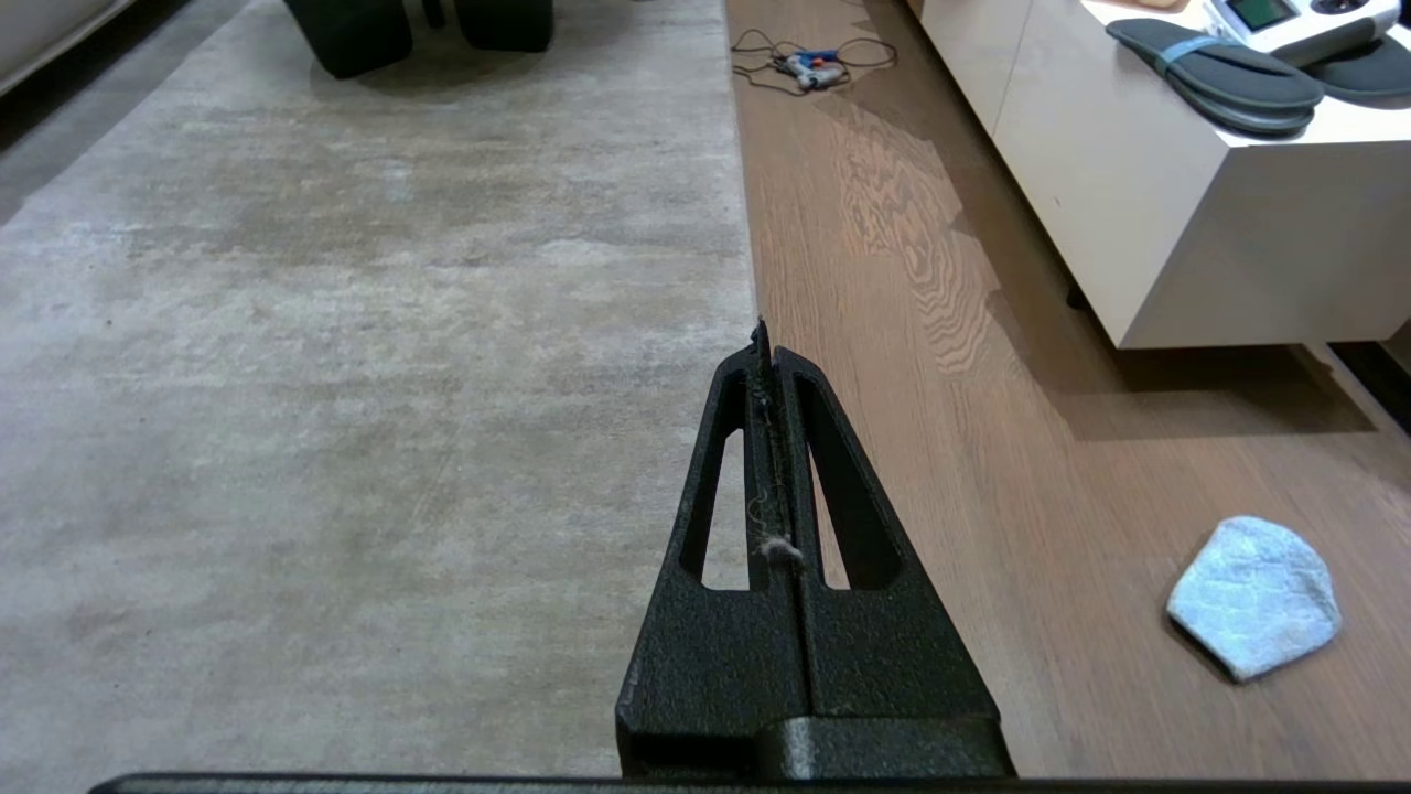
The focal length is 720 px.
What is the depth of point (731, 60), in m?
1.804
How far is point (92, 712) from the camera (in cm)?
75.5
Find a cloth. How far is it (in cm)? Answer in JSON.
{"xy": [1256, 597], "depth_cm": 77.8}
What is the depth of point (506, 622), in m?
0.816
